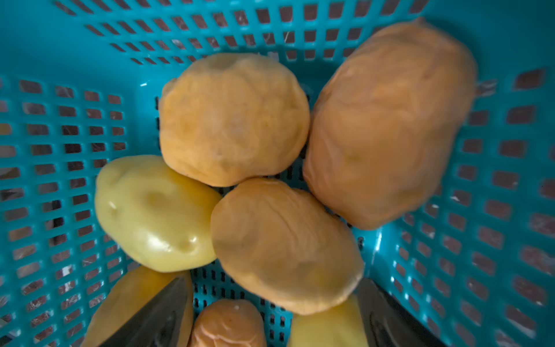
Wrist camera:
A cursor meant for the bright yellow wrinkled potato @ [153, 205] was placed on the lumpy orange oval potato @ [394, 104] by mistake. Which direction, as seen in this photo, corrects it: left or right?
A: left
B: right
A
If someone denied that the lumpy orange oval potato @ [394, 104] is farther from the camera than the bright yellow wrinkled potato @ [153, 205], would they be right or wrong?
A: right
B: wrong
A
